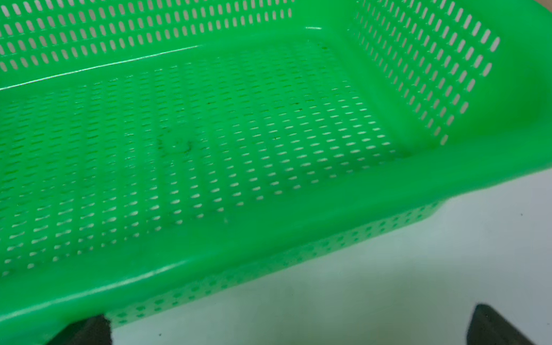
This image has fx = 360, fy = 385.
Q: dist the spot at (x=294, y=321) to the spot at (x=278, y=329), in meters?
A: about 0.008 meters
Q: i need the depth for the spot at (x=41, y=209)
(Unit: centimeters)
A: about 22.1 centimeters
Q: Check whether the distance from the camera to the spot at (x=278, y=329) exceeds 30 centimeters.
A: no
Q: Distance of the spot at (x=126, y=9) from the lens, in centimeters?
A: about 27.7 centimeters
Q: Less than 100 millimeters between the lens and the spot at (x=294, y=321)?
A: no
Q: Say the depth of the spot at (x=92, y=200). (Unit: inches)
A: about 8.8 inches
